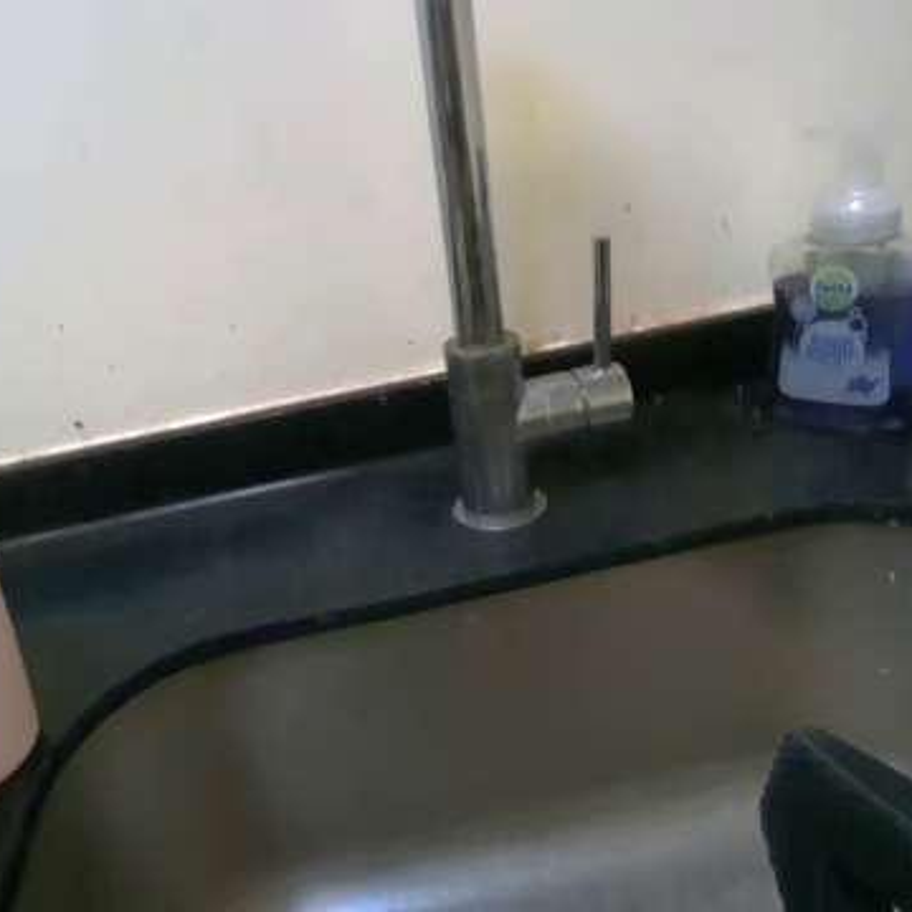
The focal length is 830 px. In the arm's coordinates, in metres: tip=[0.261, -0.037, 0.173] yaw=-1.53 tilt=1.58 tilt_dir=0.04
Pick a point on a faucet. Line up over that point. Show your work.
Faucet: at (472, 254)
Spot straight below the gripper: below the picture
Offset right in the picture ≈ 0.038 m
Offset up in the picture ≈ 0.305 m
Picture right, in the arm's axes = (cos(yaw), sin(yaw)) = (cos(-1.53), sin(-1.53)) = (0.041, -0.999)
Picture up, in the arm's axes = (-sin(yaw), cos(yaw)) = (0.999, 0.041)
Move = offset right * picture right + offset up * picture up = 0.038 * (0.041, -0.999) + 0.305 * (0.999, 0.041) = (0.306, -0.025) m
Goal = tip + move = (0.261, -0.037) + (0.306, -0.025) = (0.567, -0.062) m
Distance to move = sqrt(0.306^2 + (-0.025)^2) = 0.307 m
Already lined up (within 0.02 m)? 0.307 >= 0.02, so no
